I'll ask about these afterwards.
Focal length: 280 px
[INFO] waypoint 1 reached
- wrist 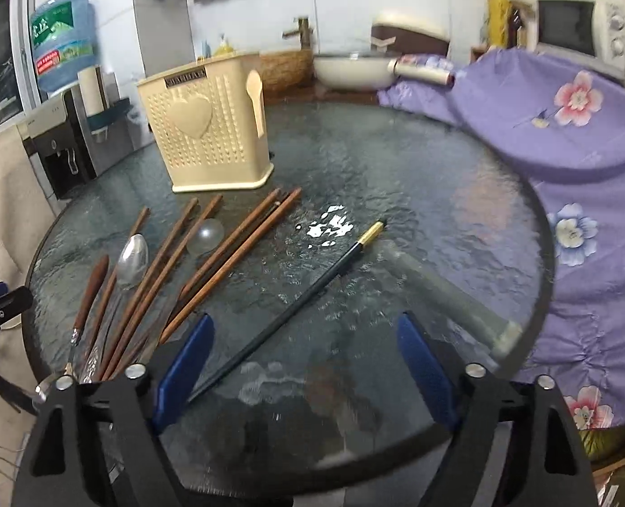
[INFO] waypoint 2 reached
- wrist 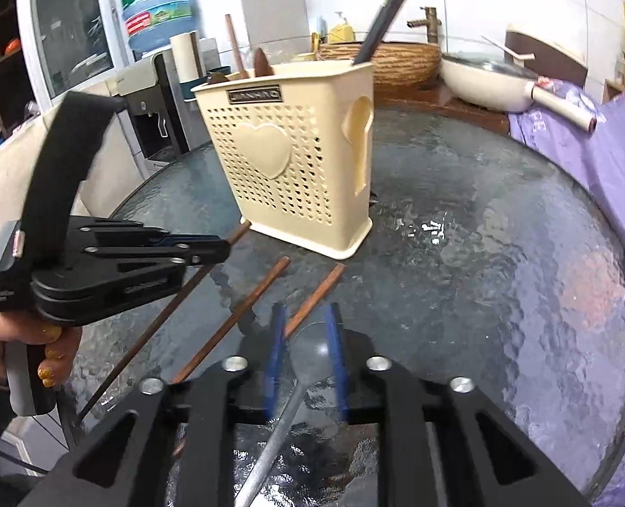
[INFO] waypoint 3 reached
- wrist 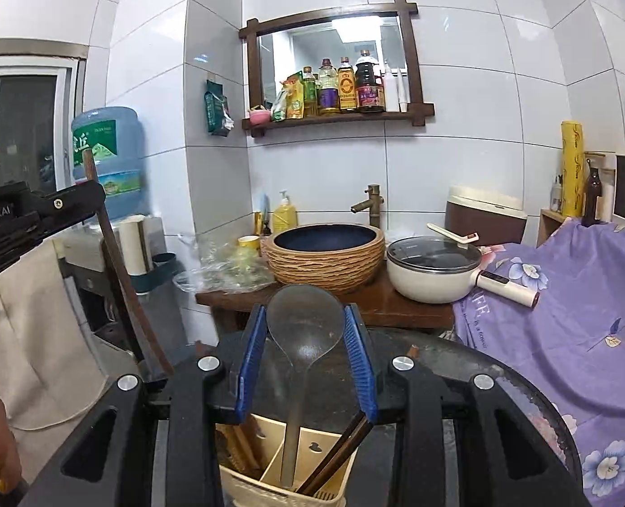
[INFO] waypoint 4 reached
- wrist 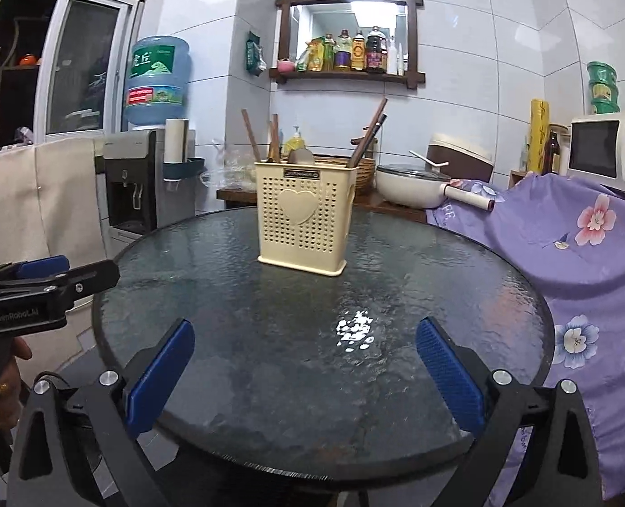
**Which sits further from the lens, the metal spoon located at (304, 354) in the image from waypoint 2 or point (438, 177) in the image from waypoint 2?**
point (438, 177) in the image from waypoint 2

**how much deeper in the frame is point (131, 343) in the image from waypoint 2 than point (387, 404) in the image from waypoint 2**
5.3 in

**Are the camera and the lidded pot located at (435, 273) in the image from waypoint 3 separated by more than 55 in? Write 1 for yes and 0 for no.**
0

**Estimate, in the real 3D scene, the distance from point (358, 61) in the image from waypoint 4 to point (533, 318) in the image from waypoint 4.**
48.5 in

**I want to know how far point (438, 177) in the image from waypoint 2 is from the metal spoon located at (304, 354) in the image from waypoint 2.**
10.8 in

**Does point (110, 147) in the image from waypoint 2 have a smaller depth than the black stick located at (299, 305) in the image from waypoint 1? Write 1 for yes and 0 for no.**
0

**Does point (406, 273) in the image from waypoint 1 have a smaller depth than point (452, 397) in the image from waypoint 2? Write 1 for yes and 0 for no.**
0

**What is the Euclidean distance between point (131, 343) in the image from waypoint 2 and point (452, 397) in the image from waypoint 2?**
9.7 in

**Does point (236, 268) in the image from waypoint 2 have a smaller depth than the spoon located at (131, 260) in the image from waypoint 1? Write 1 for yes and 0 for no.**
0

